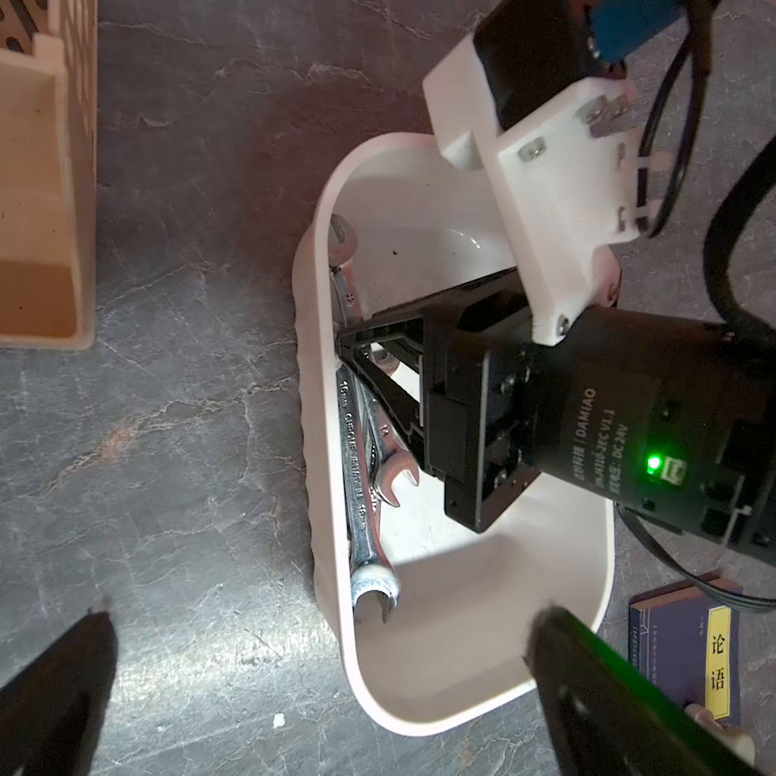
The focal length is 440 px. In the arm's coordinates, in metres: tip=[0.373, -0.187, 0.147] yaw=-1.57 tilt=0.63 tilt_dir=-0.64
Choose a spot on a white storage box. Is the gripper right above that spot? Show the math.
White storage box: pixel (434, 667)
Spot straight below the gripper: (217, 497)
Error right in the image ≈ 0.103 m
Error up in the image ≈ -0.081 m
Image right, in the arm's axes = (cos(yaw), sin(yaw)) = (cos(-1.57), sin(-1.57)) = (0.001, -1.000)
Image up, in the arm's axes = (-sin(yaw), cos(yaw)) = (1.000, 0.001)
Move = error right * image right + error up * image up = 0.103 * (0.001, -1.000) + (-0.081) * (1.000, 0.001) = (-0.081, -0.103) m
Goal = tip + move = (0.373, -0.187) + (-0.081, -0.103) = (0.292, -0.290) m
Length of the move = sqrt((-0.081)^2 + (-0.103)^2) = 0.131 m
Lined up (within 0.02 m)? 0.131 >= 0.02, so no
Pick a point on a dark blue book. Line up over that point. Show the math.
Dark blue book: pixel (685, 632)
Spot straight below the gripper: (217, 497)
Error right in the image ≈ 0.381 m
Error up in the image ≈ -0.135 m
Image right, in the arm's axes = (cos(yaw), sin(yaw)) = (cos(-1.57), sin(-1.57)) = (0.001, -1.000)
Image up, in the arm's axes = (-sin(yaw), cos(yaw)) = (1.000, 0.001)
Move = error right * image right + error up * image up = 0.381 * (0.001, -1.000) + (-0.135) * (1.000, 0.001) = (-0.135, -0.381) m
Goal = tip + move = (0.373, -0.187) + (-0.135, -0.381) = (0.238, -0.568) m
Length of the move = sqrt((-0.135)^2 + (-0.381)^2) = 0.404 m
Lined up before the move (within 0.02 m)? 0.404 >= 0.02, so no
